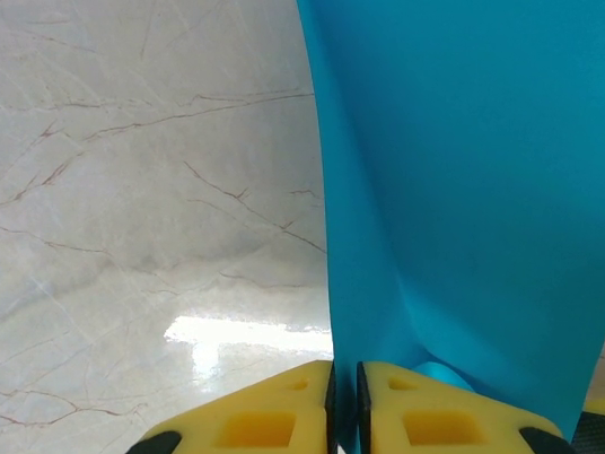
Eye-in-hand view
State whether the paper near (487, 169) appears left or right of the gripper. right
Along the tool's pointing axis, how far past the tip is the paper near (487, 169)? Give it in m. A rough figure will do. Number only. 0.04
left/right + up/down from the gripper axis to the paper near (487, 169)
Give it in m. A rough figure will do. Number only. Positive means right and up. [0.04, 0.03]
